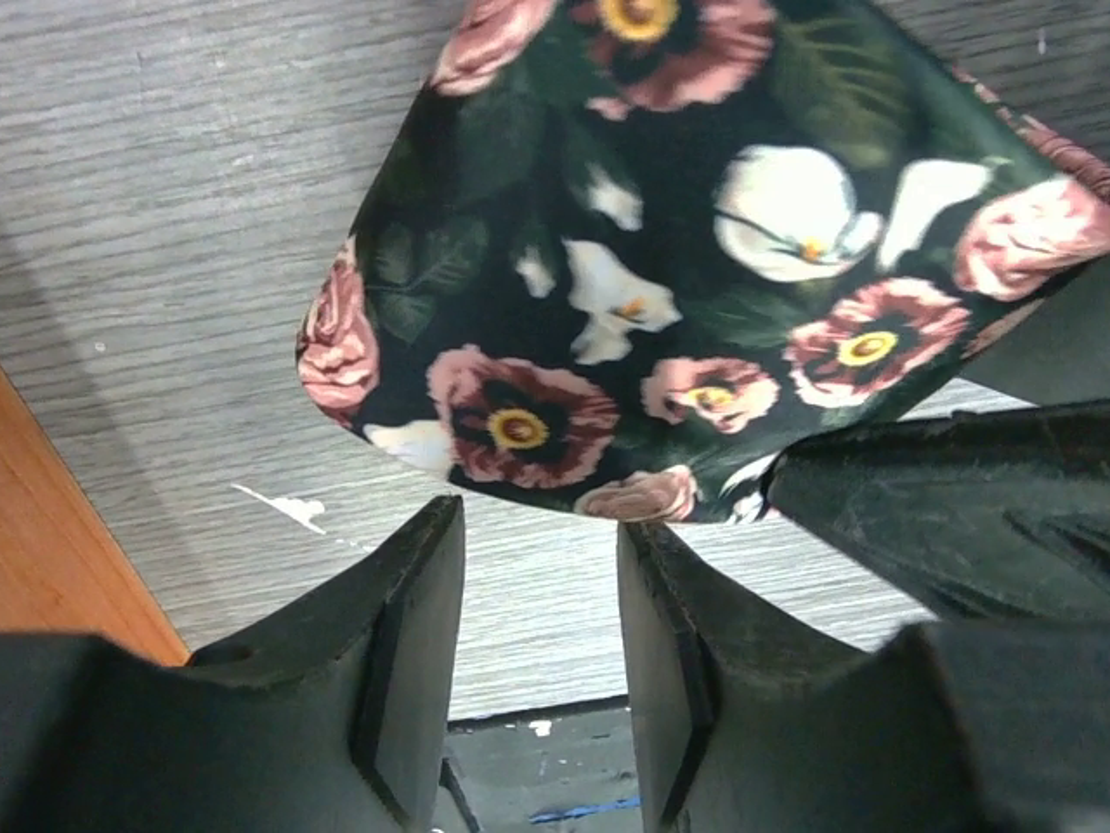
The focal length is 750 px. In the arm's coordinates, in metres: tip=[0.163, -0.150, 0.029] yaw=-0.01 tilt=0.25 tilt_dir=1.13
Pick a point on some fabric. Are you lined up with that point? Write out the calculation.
Fabric: pixel (715, 217)
Going straight down, the gripper lands at: (529, 451)
Gap right in the picture ≈ 0.015 m
Gap up in the picture ≈ 0.075 m
Picture right, in the arm's axes = (cos(yaw), sin(yaw)) = (cos(-0.01), sin(-0.01)) = (1.000, -0.010)
Picture up, in the arm's axes = (-sin(yaw), cos(yaw)) = (0.010, 1.000)
Move = gap right · picture right + gap up · picture up = 0.015 · (1.000, -0.010) + 0.075 · (0.010, 1.000) = (0.016, 0.075) m
New position = tip + move = (0.163, -0.150) + (0.016, 0.075) = (0.179, -0.075) m
Length of the move = √(0.016² + 0.075²) = 0.077 m
Lined up (within 0.02 m)? 0.077 ≥ 0.02, so no
